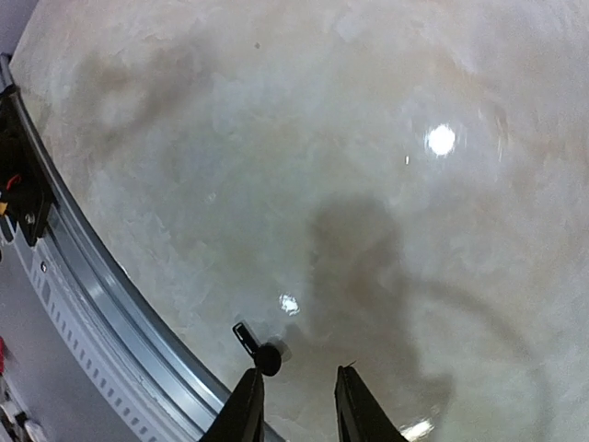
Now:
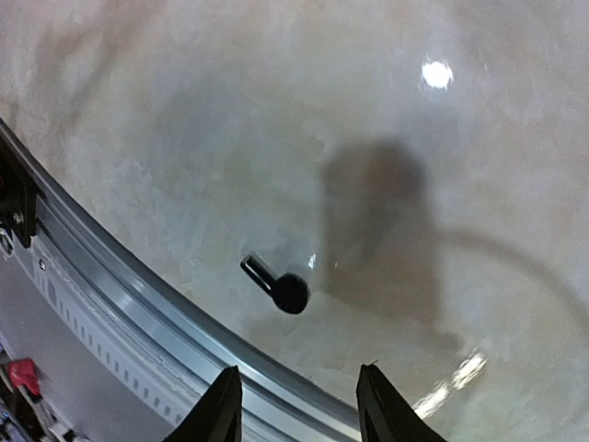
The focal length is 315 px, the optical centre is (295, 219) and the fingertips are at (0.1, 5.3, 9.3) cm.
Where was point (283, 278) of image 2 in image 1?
[264, 346]
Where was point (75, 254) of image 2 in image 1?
[79, 267]
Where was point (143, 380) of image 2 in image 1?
[118, 391]
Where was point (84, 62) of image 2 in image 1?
[125, 107]
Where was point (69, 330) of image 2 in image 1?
[54, 328]
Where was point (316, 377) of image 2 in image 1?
[274, 422]
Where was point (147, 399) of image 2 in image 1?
[118, 407]
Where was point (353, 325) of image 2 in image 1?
[311, 389]
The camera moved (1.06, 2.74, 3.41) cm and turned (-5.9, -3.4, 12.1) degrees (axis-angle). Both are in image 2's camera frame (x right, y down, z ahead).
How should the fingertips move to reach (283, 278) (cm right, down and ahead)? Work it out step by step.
Same point in image 1: (264, 346)
Lens distortion: too large to triangulate
Estimated depth ≈ 13.3 cm
Right of the camera = (x − centre x) × depth ÷ focal length = (283 − 295) × 13.3 ÷ 315 = -0.5 cm
Down from the camera = (y − centre y) × depth ÷ focal length = (278 − 219) × 13.3 ÷ 315 = 2.5 cm
Offset = (right, down, depth) − fingertips = (-0.5, 2.5, 13.3) − (0.1, 5.3, 9.3) = (-0.6, -2.8, 4.0) cm
Between the fingers? no
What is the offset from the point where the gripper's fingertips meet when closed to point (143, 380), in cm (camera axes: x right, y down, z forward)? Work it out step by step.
Same point in image 1: (118, 391)
Lens distortion: too large to triangulate
Estimated depth ≈ 20.1 cm
Right of the camera ≈ -11.8 cm
Down from the camera ≈ 12.4 cm
Offset = (right, down, depth) − fingertips = (-11.8, 12.4, 20.1) − (0.1, 5.3, 9.3) = (-11.9, 7.1, 10.8) cm
Between the fingers? no
